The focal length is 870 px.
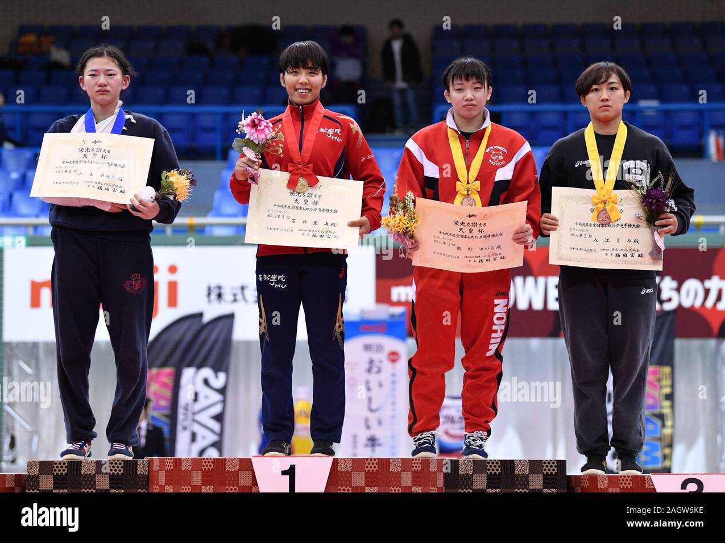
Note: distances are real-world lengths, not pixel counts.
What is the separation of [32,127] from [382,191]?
8.90 meters

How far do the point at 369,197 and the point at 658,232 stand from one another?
129 cm

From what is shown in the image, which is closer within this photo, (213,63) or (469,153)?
(469,153)

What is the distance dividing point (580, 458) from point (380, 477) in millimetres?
3739

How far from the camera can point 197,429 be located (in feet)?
22.2

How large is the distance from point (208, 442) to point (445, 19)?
356 inches

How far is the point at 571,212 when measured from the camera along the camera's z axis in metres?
3.93

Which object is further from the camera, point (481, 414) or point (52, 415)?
point (52, 415)

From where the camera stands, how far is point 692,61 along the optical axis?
12564 millimetres

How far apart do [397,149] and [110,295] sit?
6.07 m

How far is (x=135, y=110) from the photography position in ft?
30.4

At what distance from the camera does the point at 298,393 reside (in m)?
6.77

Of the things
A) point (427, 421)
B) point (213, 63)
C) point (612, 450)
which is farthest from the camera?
point (213, 63)

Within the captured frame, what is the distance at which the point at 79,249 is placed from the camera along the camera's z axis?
3767 millimetres

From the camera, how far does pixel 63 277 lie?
3.76 metres

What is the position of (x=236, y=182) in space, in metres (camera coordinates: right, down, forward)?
(-0.56, -0.39, 3.84)

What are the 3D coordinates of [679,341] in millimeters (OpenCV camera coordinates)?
(2446, 542, 6743)

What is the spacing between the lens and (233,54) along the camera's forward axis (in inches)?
516

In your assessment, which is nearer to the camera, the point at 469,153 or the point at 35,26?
the point at 469,153

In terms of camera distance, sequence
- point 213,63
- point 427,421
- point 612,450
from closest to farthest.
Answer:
point 427,421, point 612,450, point 213,63

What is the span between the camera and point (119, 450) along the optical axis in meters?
3.69

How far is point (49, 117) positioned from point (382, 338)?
23.6 feet

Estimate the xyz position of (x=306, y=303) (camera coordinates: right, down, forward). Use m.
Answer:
(-0.25, 0.14, 3.85)
